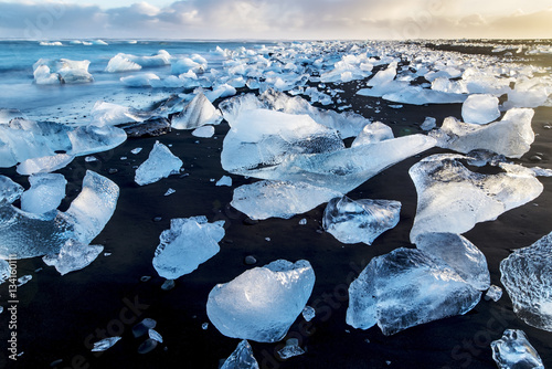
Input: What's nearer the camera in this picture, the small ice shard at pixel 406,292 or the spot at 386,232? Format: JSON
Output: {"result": "small ice shard at pixel 406,292"}
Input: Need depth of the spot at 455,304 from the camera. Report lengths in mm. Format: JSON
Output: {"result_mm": 1197}
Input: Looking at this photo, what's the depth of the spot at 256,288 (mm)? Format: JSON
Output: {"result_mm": 1188}
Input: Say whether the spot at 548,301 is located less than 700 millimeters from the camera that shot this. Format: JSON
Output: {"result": false}
